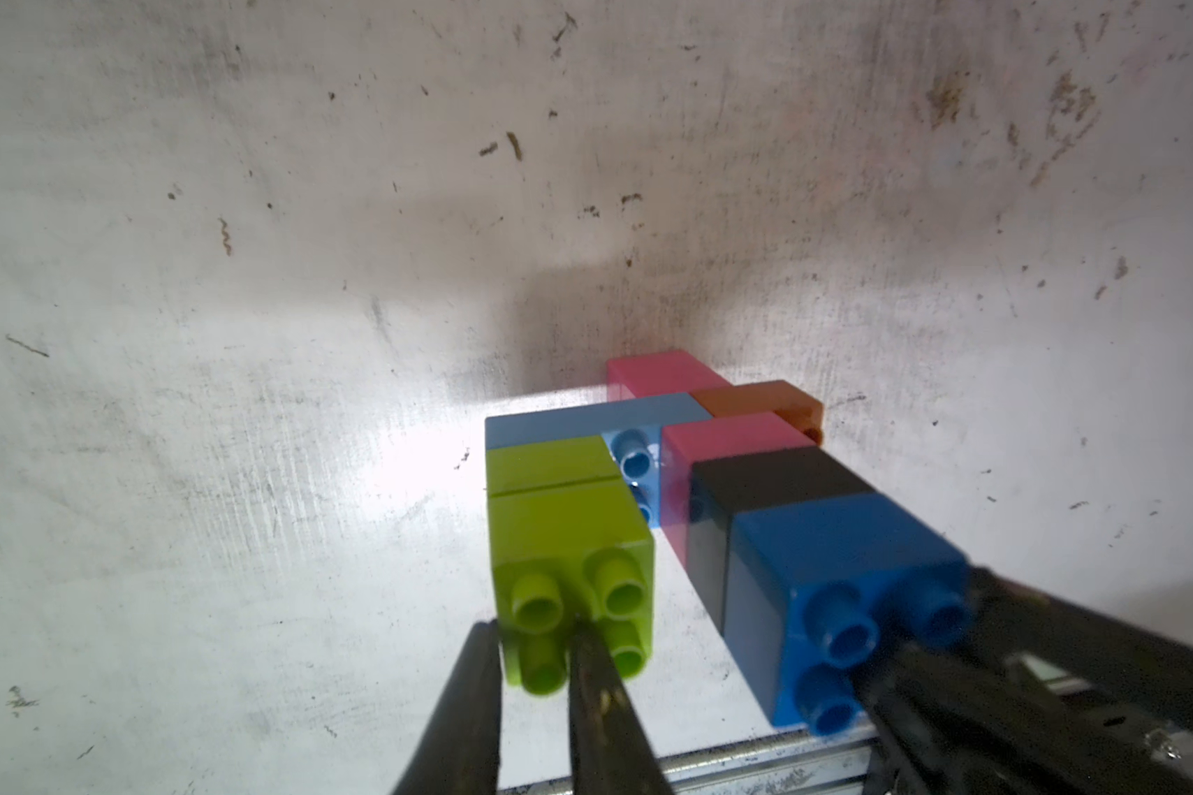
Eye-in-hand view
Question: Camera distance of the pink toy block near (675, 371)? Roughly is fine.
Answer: approximately 16 centimetres

